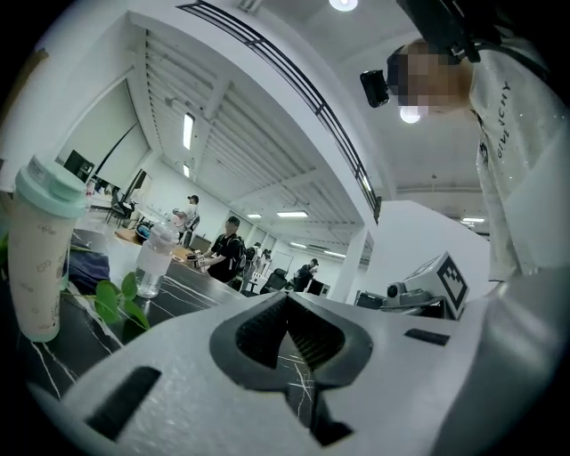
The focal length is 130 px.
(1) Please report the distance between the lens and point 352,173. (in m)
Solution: About 2.13 m.
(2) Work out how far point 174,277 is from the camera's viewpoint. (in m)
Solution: About 0.38 m.
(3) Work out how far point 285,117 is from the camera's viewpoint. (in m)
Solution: About 1.32 m.
